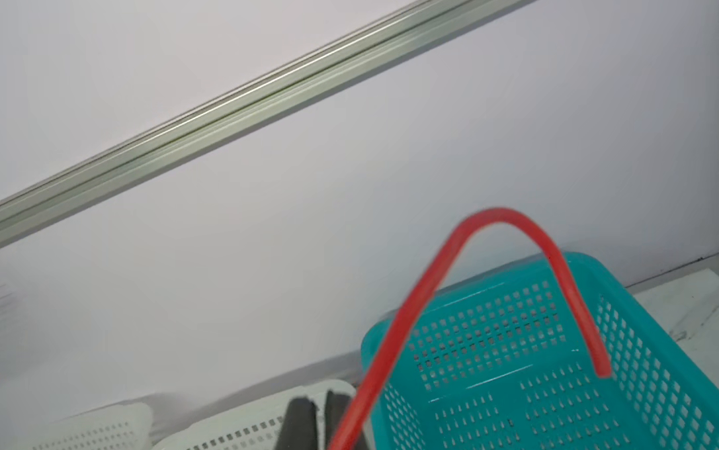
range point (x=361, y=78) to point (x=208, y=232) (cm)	22.4
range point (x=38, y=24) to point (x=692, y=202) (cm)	69.6
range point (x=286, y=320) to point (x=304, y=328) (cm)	2.6
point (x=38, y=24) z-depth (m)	0.341
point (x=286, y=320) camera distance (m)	0.554
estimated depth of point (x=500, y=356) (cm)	54.2
